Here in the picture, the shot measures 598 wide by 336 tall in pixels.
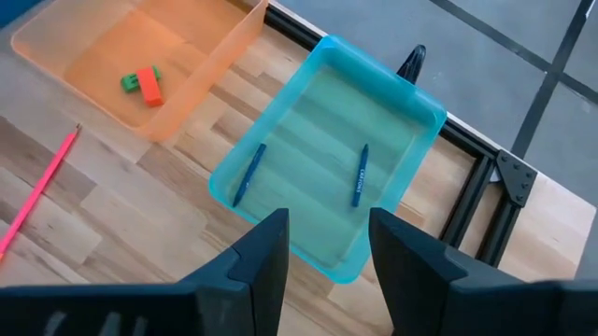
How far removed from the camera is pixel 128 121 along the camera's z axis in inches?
15.36

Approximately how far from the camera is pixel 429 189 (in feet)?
1.38

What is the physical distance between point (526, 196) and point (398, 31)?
139.0 cm

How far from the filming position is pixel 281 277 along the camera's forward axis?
0.09 m

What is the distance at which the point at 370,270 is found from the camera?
382 millimetres

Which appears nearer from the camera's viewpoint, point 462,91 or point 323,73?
point 323,73

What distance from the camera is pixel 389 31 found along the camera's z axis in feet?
5.11

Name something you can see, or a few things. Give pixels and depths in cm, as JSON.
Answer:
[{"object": "teal bin", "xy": [327, 168], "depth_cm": 40.9}]

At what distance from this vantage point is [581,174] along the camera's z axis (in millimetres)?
1493

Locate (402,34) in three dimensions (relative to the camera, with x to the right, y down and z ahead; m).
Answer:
(0.505, -0.701, 1.564)

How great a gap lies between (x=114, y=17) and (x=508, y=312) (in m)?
0.54

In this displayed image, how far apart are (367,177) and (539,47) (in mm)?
1903

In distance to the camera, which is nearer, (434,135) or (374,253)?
(374,253)

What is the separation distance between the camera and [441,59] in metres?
1.56

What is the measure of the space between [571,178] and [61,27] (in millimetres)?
1974

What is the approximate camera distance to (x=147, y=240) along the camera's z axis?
1.167ft

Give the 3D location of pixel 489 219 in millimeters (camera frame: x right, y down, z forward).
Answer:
(257, 72, 419)

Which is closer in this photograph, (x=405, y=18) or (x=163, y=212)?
(x=163, y=212)
